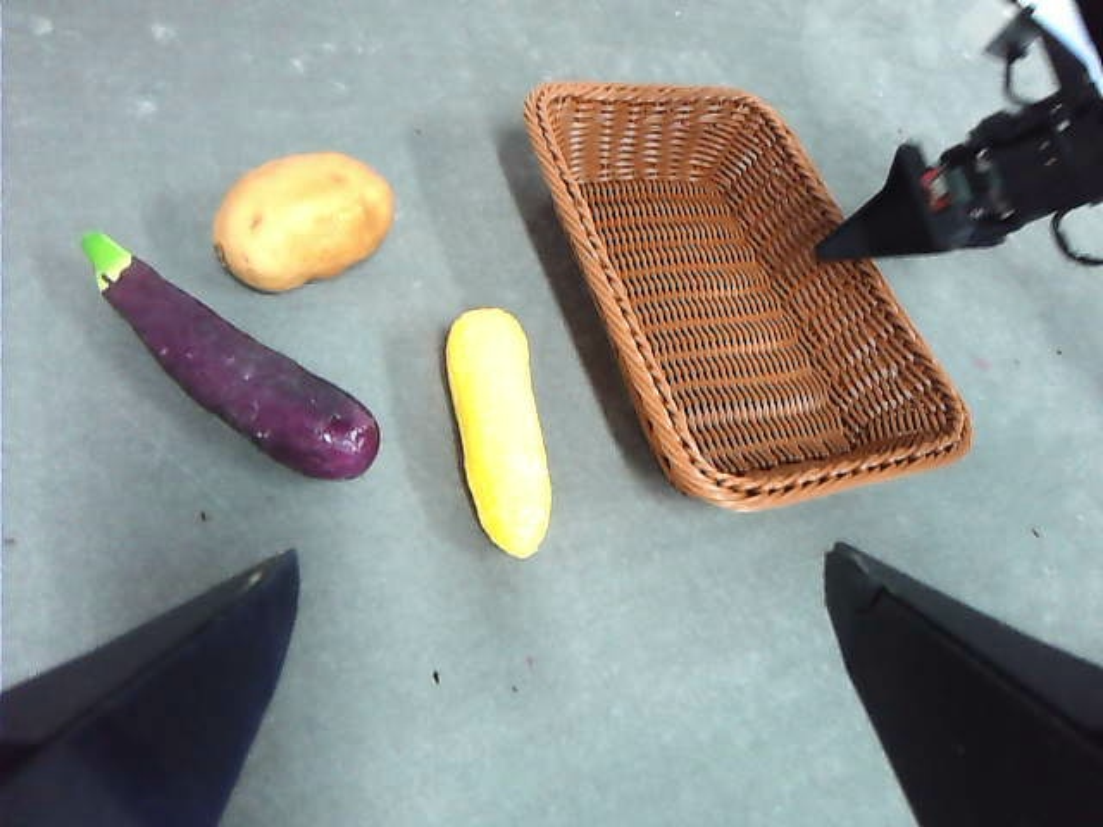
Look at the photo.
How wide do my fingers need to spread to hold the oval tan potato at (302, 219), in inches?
About 2.4in, judging by the image.
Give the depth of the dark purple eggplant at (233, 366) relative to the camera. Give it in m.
About 0.351m.
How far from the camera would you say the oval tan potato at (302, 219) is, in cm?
It's about 38.7cm away.
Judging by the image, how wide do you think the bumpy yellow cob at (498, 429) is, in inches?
I'd estimate 1.6in.
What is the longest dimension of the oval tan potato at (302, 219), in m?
I'd guess 0.094m.
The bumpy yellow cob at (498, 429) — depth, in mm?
It's about 374mm away.
